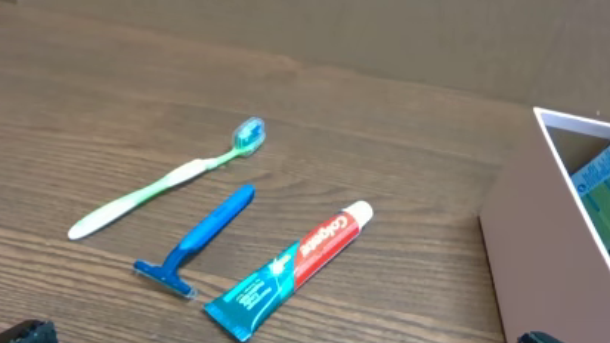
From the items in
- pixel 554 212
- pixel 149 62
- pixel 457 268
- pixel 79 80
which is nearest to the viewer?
pixel 554 212

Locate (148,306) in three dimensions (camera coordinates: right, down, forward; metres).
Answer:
(-0.093, 0.080, 0.277)

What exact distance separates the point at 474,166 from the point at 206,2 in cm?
36.8

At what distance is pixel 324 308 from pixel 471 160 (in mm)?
252

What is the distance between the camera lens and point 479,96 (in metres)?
0.61

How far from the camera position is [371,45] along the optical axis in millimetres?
592

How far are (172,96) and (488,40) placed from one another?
368mm

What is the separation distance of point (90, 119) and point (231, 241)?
199mm

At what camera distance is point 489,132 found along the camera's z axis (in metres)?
0.53

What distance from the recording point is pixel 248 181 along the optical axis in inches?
15.43

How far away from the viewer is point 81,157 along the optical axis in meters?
0.38

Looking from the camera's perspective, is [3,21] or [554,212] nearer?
[554,212]

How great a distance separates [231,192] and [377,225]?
0.382ft

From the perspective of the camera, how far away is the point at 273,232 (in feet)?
1.14

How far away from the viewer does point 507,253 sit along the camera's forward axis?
1.084 feet

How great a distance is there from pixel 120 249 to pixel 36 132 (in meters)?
0.16

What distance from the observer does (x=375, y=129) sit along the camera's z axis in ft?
1.63

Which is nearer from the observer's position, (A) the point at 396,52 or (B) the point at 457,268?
(B) the point at 457,268

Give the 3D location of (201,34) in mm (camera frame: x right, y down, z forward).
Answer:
(-133, -174, 611)

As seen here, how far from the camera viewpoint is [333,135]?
474 millimetres

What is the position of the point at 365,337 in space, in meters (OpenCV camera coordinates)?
(0.036, 0.100, 0.287)

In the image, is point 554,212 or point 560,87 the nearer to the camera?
point 554,212

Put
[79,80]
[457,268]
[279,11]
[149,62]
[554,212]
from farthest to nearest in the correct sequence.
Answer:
[279,11] > [149,62] > [79,80] > [457,268] > [554,212]
